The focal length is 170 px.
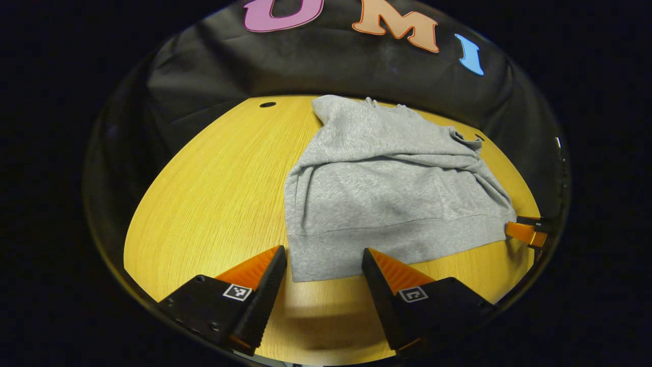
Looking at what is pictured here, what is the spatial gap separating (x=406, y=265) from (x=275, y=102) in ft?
1.841

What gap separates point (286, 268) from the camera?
5.20 inches

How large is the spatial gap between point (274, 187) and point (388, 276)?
168 millimetres

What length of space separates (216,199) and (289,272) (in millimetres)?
140

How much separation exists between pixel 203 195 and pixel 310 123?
10.44 inches

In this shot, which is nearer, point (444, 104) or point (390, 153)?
point (390, 153)

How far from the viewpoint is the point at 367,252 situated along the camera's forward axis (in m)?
0.131

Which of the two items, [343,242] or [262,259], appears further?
[343,242]

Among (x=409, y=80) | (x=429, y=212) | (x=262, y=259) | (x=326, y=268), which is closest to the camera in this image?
(x=262, y=259)

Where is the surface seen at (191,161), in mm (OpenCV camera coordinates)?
(-259, -57, 231)

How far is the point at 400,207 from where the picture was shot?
174 mm

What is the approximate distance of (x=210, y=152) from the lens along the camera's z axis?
0.250 metres

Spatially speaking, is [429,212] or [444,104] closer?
[429,212]

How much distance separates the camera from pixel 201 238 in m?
0.139

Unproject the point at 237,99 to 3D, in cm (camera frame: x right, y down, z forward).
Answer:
(-34.7, -38.7, 47.9)

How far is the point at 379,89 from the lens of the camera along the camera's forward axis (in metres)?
0.458

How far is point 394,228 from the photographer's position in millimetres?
158

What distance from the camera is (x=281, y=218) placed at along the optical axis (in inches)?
6.66

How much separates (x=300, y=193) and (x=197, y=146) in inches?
11.46

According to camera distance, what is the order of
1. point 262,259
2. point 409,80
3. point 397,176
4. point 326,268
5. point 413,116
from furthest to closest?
point 409,80
point 413,116
point 397,176
point 326,268
point 262,259

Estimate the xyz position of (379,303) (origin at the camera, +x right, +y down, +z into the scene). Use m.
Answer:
(0.035, 0.085, 0.076)

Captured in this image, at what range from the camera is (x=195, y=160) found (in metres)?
0.233

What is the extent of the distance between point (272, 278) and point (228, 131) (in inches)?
14.10
